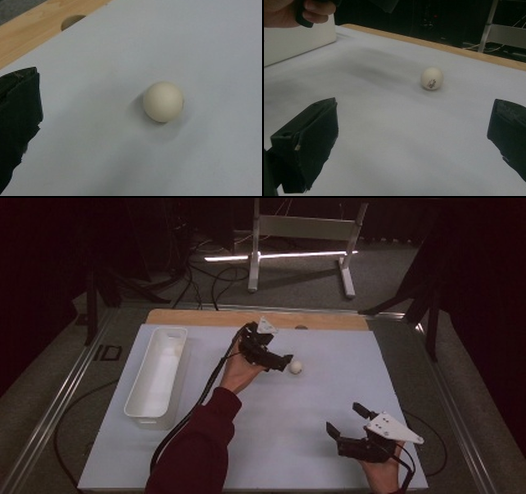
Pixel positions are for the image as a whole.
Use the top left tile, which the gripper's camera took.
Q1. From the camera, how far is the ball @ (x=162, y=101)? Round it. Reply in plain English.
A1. Measured from the camera, the ball @ (x=162, y=101) is 21 cm away.

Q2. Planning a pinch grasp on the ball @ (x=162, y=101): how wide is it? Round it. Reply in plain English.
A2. Side to side, the width of the ball @ (x=162, y=101) is about 4 cm.

